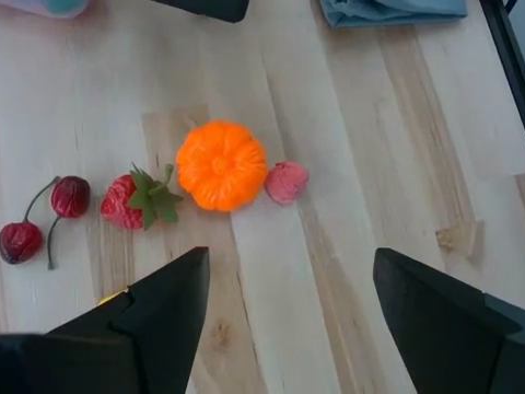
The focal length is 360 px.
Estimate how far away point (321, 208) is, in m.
0.23
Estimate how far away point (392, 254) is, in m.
0.10
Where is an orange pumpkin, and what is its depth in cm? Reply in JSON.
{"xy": [222, 167], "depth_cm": 19.3}
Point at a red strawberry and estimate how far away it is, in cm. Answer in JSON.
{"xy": [125, 217], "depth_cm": 19.4}
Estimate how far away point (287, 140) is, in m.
0.24
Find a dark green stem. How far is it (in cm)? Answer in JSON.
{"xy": [57, 178], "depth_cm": 21.4}
